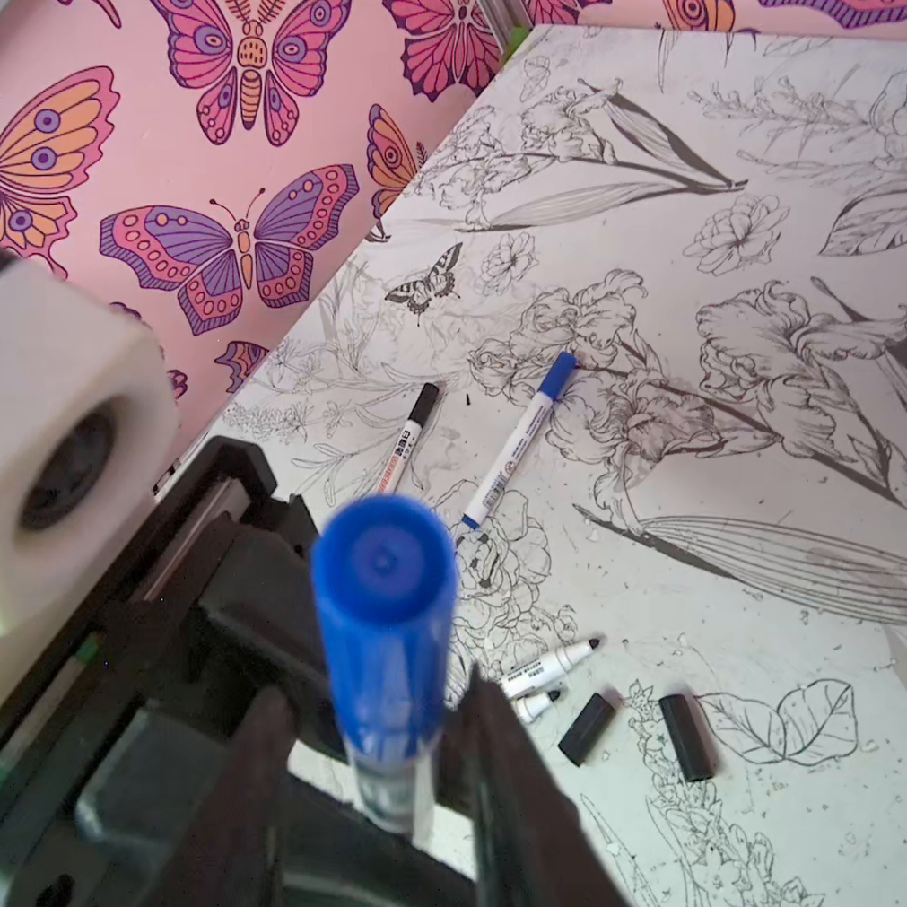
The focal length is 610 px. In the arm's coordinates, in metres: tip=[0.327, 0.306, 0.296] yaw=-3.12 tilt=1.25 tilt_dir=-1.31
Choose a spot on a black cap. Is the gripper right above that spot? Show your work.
Black cap: pixel (589, 727)
Going straight down, the gripper lands at: (720, 851)
Offset right in the picture: about -0.044 m
Offset up in the picture: about 0.051 m
Picture right, in the arm's axes = (cos(yaw), sin(yaw)) = (cos(-3.12), sin(-3.12)) = (-1.000, -0.022)
Picture up, in the arm's axes = (-sin(yaw), cos(yaw)) = (0.022, -1.000)
Move = offset right * picture right + offset up * picture up = -0.044 * (-1.000, -0.022) + 0.051 * (0.022, -1.000) = (0.045, -0.050) m
Goal = tip + move = (0.327, 0.306) + (0.045, -0.050) = (0.372, 0.256) m
Length of the move = sqrt(0.045^2 + (-0.050)^2) = 0.067 m
Lined up (within 0.02 m)? 0.067 >= 0.02, so no
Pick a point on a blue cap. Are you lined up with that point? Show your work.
Blue cap: pixel (553, 382)
Going straight down, the gripper lands at: (720, 851)
Offset right in the picture: about -0.019 m
Offset up in the picture: about 0.253 m
Picture right, in the arm's axes = (cos(yaw), sin(yaw)) = (cos(-3.12), sin(-3.12)) = (-1.000, -0.022)
Picture up, in the arm's axes = (-sin(yaw), cos(yaw)) = (0.022, -1.000)
Move = offset right * picture right + offset up * picture up = -0.019 * (-1.000, -0.022) + 0.253 * (0.022, -1.000) = (0.025, -0.253) m
Goal = tip + move = (0.327, 0.306) + (0.025, -0.253) = (0.352, 0.053) m
Length of the move = sqrt(0.025^2 + (-0.253)^2) = 0.254 m
Lined up (within 0.02 m)? 0.254 >= 0.02, so no
